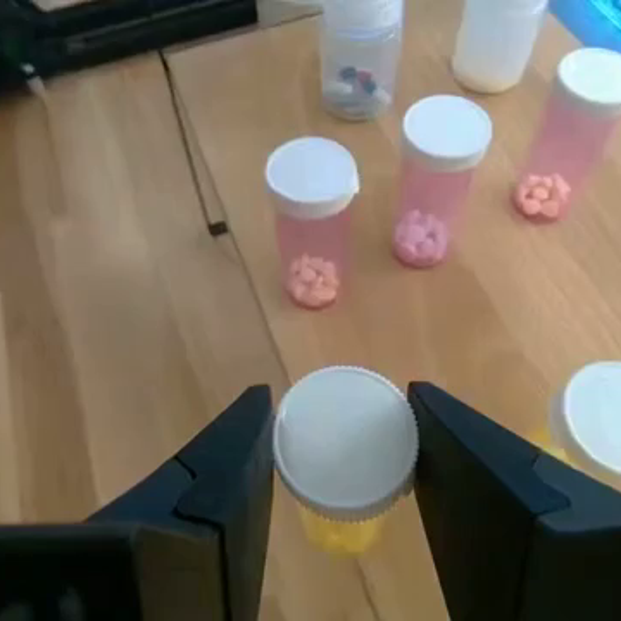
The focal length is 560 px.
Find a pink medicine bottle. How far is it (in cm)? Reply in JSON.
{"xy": [597, 88], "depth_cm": 17.3}
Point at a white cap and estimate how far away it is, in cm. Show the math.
Location: (344, 425)
Endpoints: (338, 520), (353, 368)
Size in pixels = √((353 − 338)² + (520 − 368)²) = 153 px
Real size ≈ 2.6 cm
Distance from the camera = focal length × real size ÷ size in pixels = 560 × 2.6 ÷ 153 = 9.5 cm
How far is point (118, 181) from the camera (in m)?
0.446
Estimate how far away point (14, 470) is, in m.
0.335
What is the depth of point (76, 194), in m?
0.441
